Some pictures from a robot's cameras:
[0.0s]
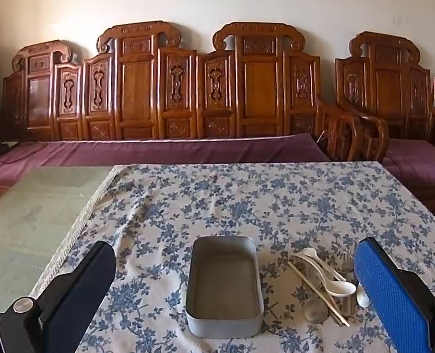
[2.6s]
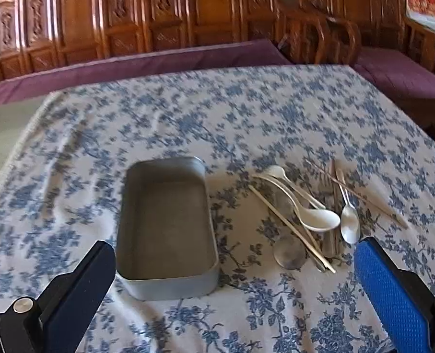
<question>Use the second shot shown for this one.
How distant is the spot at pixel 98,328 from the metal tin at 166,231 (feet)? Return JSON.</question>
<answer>{"result_ft": 0.6}</answer>
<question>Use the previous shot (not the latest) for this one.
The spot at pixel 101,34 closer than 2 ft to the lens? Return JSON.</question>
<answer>{"result": false}</answer>
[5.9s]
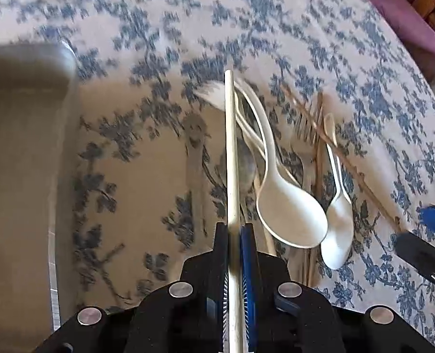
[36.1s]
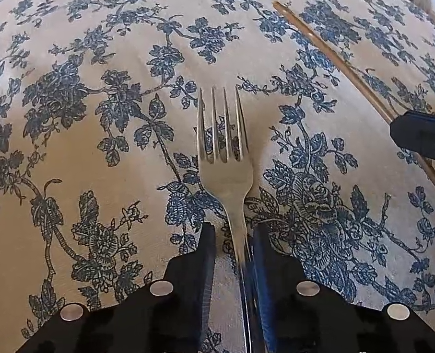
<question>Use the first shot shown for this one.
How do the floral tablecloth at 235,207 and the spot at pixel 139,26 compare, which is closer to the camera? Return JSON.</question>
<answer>{"result": "floral tablecloth at 235,207"}</answer>
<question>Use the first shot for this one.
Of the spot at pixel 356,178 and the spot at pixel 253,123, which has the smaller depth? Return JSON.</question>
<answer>{"result": "spot at pixel 356,178"}</answer>
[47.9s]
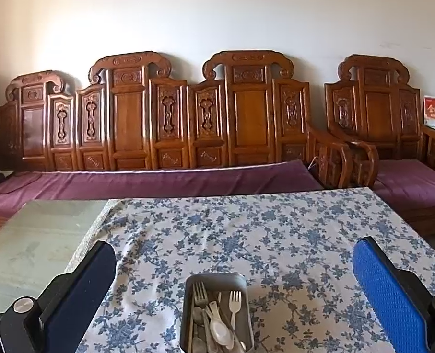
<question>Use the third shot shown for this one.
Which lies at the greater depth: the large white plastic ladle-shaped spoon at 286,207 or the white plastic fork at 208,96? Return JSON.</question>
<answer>{"result": "white plastic fork"}</answer>
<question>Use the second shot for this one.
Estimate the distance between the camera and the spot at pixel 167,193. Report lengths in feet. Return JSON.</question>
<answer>{"result_ft": 1.5}</answer>
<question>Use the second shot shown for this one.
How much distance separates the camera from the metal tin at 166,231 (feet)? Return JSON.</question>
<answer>{"result_ft": 1.4}</answer>
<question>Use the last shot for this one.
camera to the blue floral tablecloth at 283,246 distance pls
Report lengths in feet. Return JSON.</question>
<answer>{"result_ft": 2.5}</answer>
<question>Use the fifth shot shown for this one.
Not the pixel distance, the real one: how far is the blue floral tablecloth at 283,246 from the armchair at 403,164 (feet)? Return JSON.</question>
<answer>{"result_ft": 4.0}</answer>
